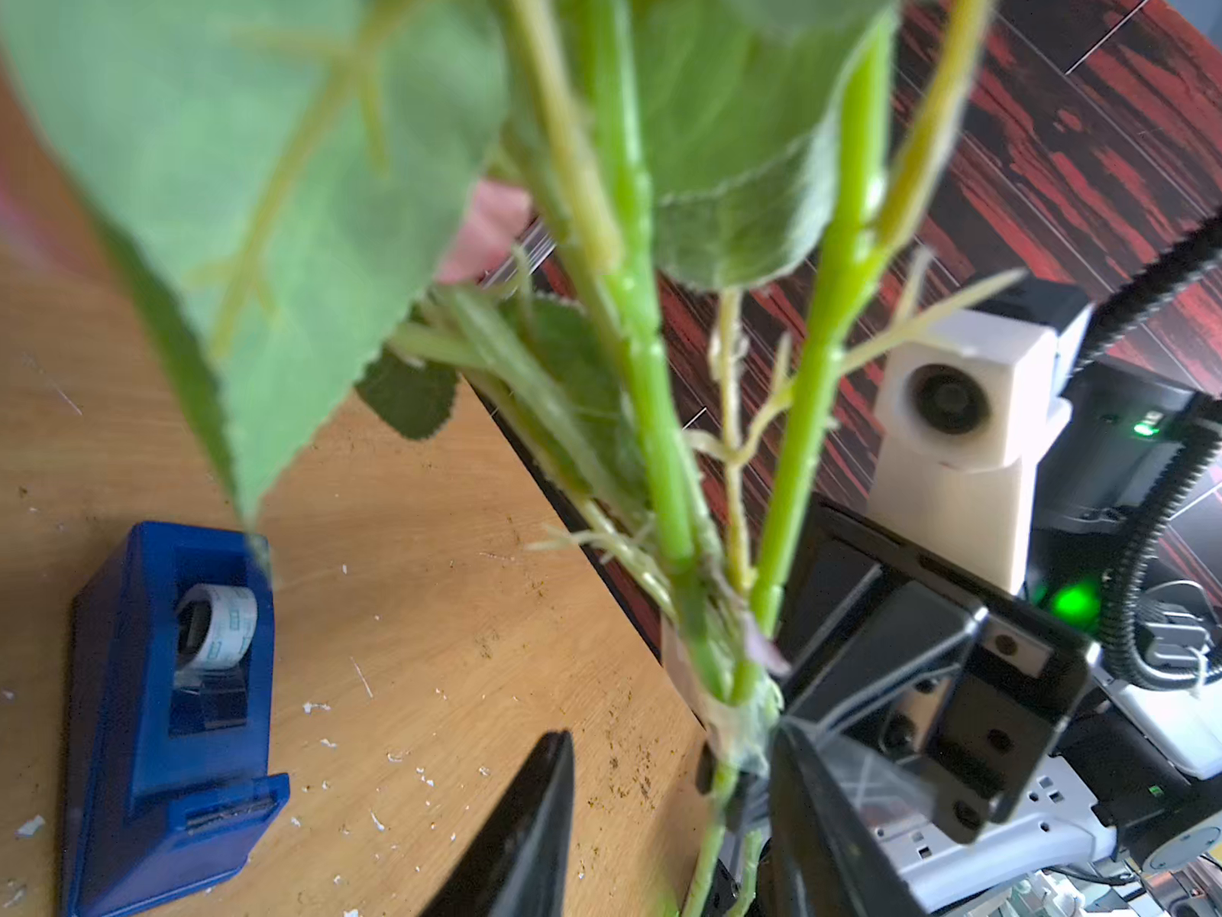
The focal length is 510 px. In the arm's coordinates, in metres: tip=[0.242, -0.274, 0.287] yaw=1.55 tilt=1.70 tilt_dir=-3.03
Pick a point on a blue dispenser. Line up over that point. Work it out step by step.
Blue dispenser: pixel (174, 794)
Going straight down, the gripper lands at: (658, 752)
Offset right in the picture ≈ -0.061 m
Offset up in the picture ≈ 0.091 m (as if seen from straight overhead; perspective puts the point's pixel below the landing spot)
Picture right, in the arm's axes = (cos(yaw), sin(yaw)) = (cos(1.55), sin(1.55)) = (0.021, 1.000)
Picture up, in the arm's axes = (-sin(yaw), cos(yaw)) = (-1.000, 0.021)
Move = offset right × picture right + offset up × picture up = -0.061 × (0.021, 1.000) + 0.091 × (-1.000, 0.021) = (-0.092, -0.059) m
Goal = tip + move = (0.242, -0.274) + (-0.092, -0.059) = (0.150, -0.333) m
Length of the move = √((-0.092)² + (-0.059)²) = 0.109 m
Already lined up (within 0.02 m)? 0.109 ≥ 0.02, so no
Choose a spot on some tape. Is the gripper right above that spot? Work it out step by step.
Tape: pixel (214, 609)
Going straight down, the gripper lands at: (658, 752)
Offset right in the picture ≈ -0.105 m
Offset up in the picture ≈ 0.137 m
Picture right, in the arm's axes = (cos(yaw), sin(yaw)) = (cos(1.55), sin(1.55)) = (0.021, 1.000)
Picture up, in the arm's axes = (-sin(yaw), cos(yaw)) = (-1.000, 0.021)
Move = offset right × picture right + offset up × picture up = -0.105 × (0.021, 1.000) + 0.137 × (-1.000, 0.021) = (-0.139, -0.102) m
Goal = tip + move = (0.242, -0.274) + (-0.139, -0.102) = (0.103, -0.376) m
Length of the move = √((-0.139)² + (-0.102)²) = 0.172 m
Lined up (within 0.02 m)? 0.172 ≥ 0.02, so no
